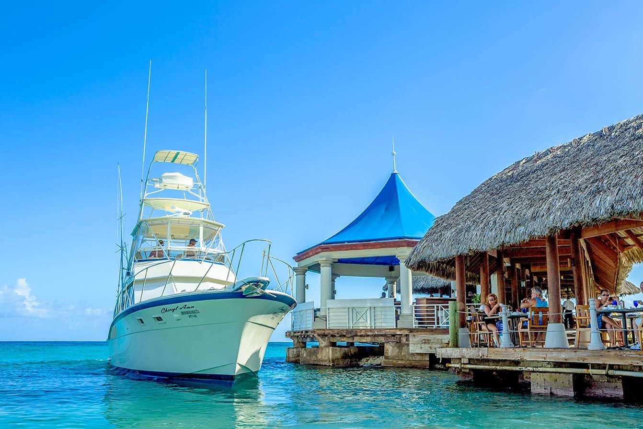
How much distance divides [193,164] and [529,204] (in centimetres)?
1246

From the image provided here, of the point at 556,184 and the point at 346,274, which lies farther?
the point at 346,274

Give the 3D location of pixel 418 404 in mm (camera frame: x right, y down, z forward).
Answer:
(1705, 3344, 9734)

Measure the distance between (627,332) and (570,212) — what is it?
3.50 metres

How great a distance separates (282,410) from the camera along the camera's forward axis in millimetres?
9695

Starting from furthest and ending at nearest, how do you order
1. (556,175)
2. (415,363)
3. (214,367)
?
(415,363) → (214,367) → (556,175)

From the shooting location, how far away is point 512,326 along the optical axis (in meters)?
11.5

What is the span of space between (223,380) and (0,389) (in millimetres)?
6144

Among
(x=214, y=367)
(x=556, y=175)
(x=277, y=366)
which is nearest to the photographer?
(x=556, y=175)

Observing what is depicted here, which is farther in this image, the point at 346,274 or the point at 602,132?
the point at 346,274

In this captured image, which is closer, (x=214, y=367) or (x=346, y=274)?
(x=214, y=367)

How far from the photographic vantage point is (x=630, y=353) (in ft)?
26.9

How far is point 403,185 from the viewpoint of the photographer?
77.5 ft

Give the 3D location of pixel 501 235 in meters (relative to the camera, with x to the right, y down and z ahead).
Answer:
(3.42, 0.40, 10.48)

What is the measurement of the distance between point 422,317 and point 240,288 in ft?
25.4

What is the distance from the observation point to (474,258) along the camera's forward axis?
48.5 feet

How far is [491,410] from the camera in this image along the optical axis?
876 centimetres

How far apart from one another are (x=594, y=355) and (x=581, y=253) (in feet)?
17.3

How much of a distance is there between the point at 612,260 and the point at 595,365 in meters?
8.88

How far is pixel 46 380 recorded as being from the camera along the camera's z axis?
1692 centimetres

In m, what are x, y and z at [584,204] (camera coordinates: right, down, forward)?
(4.40, -0.16, 9.27)

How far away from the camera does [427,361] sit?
16.8 meters

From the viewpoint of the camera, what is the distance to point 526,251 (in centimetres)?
1527
